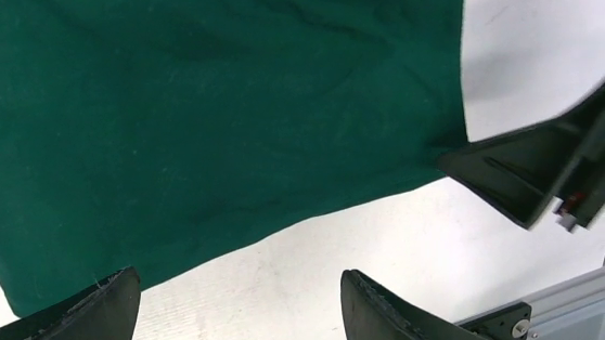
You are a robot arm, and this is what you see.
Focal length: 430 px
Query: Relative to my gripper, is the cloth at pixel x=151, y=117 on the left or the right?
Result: left
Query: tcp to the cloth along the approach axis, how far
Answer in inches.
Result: 6.0
